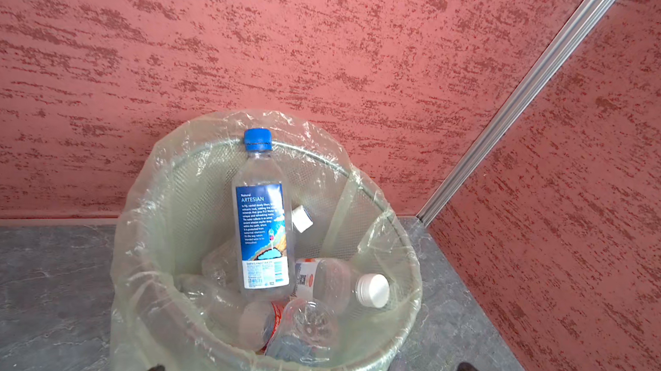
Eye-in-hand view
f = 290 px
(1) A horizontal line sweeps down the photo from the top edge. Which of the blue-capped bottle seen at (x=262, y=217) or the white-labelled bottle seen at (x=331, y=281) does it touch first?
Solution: The blue-capped bottle.
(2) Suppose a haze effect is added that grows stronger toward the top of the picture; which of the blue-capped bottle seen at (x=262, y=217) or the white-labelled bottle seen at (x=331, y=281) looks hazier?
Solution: The blue-capped bottle.
